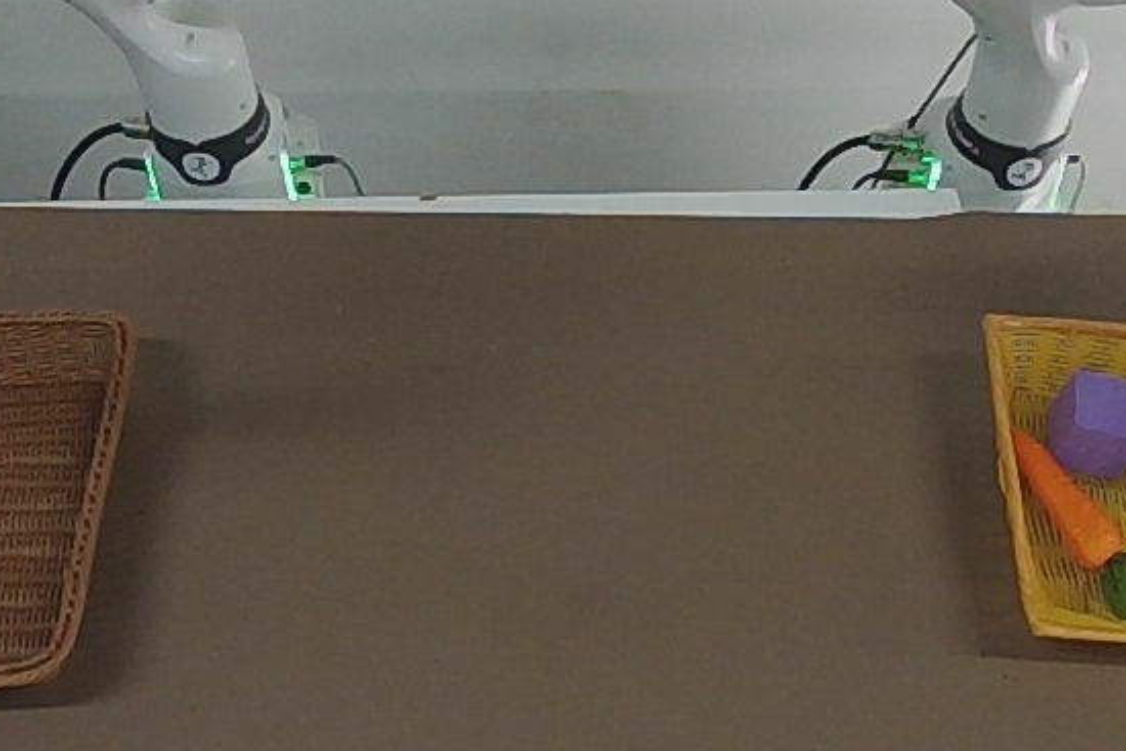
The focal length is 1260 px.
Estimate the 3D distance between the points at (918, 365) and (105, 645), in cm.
72.8
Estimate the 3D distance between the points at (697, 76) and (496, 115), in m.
0.309
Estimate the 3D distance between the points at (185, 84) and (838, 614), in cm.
78.5
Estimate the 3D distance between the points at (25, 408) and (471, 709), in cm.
47.5
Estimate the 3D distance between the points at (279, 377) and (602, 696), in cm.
42.0
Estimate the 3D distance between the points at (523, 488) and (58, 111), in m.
1.217
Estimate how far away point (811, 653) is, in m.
0.969
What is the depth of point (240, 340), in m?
1.145
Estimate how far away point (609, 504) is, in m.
1.046
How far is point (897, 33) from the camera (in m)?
1.824
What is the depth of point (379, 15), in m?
1.762
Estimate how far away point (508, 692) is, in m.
0.948
